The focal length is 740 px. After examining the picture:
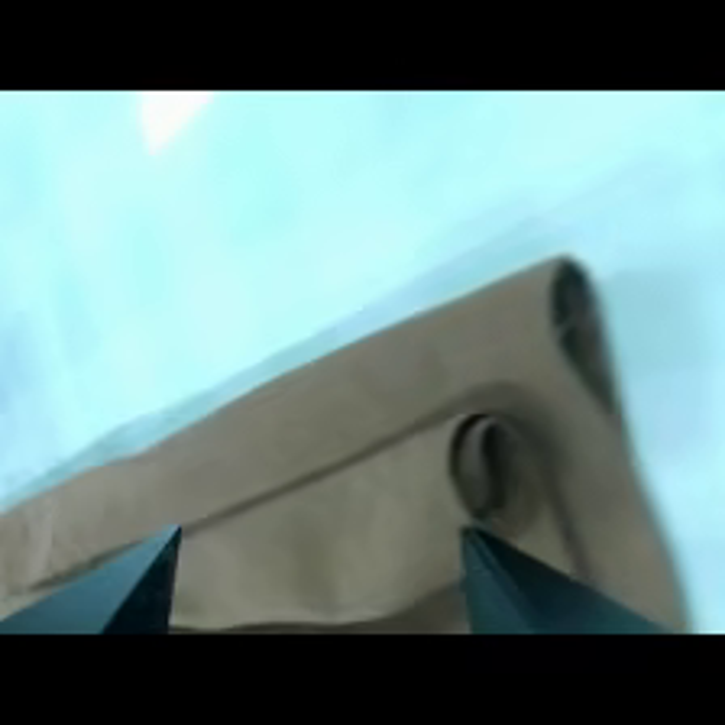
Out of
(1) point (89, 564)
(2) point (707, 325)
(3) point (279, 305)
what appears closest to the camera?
(2) point (707, 325)

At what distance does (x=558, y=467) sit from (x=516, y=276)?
52 mm

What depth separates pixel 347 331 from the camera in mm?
245

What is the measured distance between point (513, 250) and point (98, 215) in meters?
0.210

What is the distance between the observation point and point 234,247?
0.901 ft

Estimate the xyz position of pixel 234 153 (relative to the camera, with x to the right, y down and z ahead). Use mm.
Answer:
(-28, -88, 261)

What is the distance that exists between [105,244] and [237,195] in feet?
0.327

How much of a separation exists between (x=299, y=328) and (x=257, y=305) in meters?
0.023

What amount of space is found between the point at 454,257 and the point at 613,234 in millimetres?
45

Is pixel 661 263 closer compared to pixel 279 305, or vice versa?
pixel 661 263

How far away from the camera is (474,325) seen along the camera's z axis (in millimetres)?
206

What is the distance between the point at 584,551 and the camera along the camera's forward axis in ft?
0.660

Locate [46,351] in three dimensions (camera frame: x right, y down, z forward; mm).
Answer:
(-148, -29, 411)

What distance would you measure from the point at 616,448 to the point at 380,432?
72 mm

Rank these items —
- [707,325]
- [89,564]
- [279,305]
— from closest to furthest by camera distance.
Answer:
[707,325]
[279,305]
[89,564]

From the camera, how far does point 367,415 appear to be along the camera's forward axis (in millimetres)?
235

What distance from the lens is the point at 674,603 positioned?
0.615 feet

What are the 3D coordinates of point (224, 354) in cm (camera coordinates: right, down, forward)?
(-3.6, -1.9, 29.5)

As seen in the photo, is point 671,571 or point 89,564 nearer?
point 671,571

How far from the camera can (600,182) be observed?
17.4 cm

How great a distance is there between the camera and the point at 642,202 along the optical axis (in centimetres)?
16.9

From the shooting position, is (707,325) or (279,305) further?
(279,305)

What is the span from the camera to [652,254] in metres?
0.170
